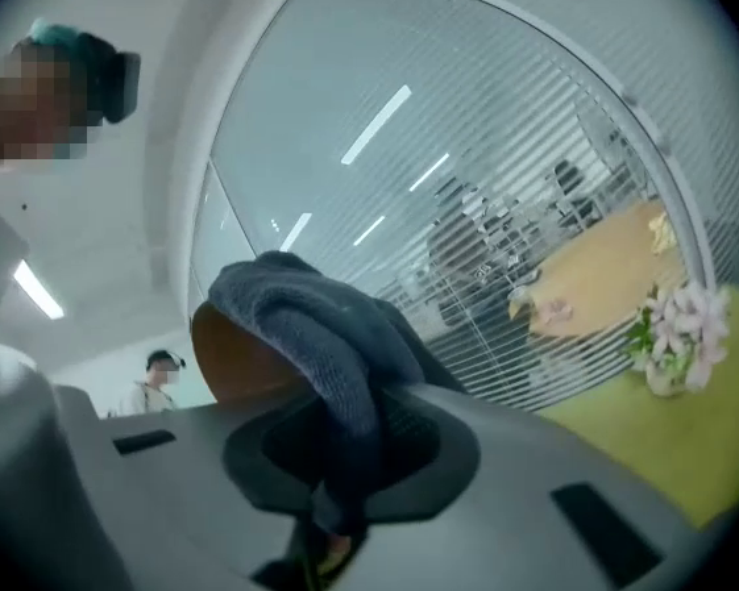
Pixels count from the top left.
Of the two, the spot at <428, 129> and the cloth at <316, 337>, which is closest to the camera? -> I'd say the cloth at <316, 337>.
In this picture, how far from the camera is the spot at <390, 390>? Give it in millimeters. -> 88 mm or so.
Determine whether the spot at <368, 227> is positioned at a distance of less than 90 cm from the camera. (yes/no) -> yes
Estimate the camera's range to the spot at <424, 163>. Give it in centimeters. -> Roughly 34.7 cm.
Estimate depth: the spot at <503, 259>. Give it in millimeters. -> Its depth is about 339 mm.
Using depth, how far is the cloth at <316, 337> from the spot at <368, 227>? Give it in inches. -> About 16.2 in, straight-line.
